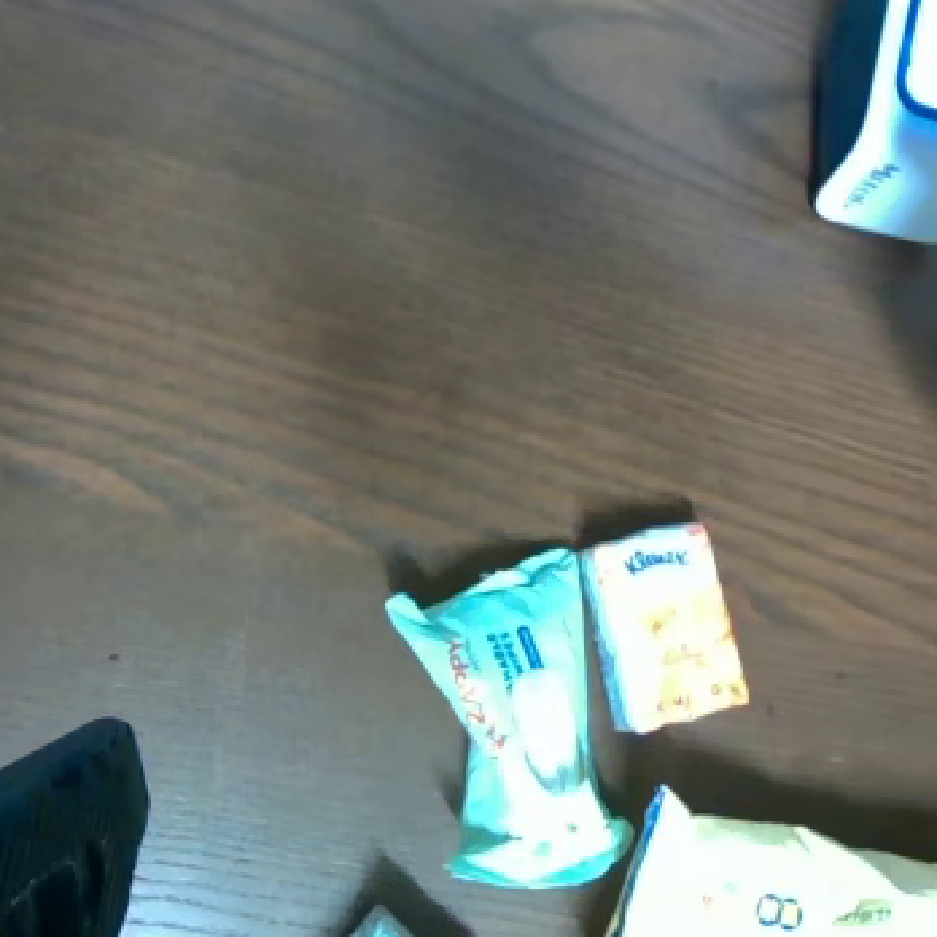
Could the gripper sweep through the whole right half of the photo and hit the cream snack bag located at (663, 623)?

yes

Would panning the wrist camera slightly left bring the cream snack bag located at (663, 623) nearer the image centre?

no

